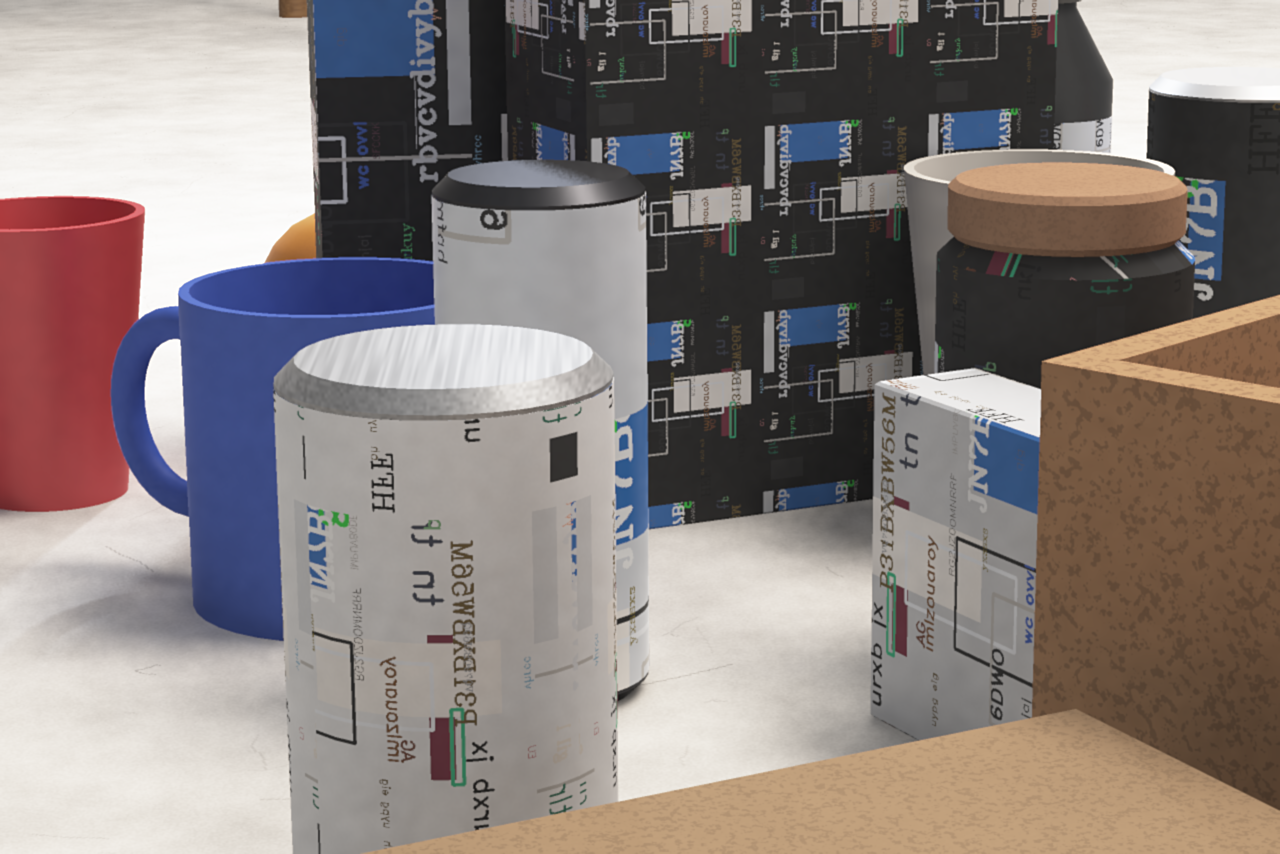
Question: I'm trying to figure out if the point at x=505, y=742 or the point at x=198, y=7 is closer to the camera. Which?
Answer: point at x=505, y=742

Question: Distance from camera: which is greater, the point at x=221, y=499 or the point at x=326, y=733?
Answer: point at x=221, y=499

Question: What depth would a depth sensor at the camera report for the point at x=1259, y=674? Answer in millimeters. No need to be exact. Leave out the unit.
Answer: 510

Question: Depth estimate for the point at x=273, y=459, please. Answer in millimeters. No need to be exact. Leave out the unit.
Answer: 735

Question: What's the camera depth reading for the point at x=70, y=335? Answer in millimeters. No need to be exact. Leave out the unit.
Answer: 858

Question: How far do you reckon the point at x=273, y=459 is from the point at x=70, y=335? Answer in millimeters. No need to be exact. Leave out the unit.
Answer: 152

